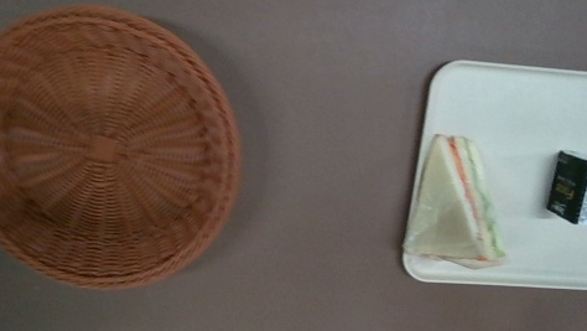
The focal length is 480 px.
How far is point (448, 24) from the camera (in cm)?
52.3
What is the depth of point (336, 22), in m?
0.519
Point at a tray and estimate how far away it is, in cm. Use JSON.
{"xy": [525, 114], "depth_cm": 54.6}
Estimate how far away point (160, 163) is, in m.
0.533
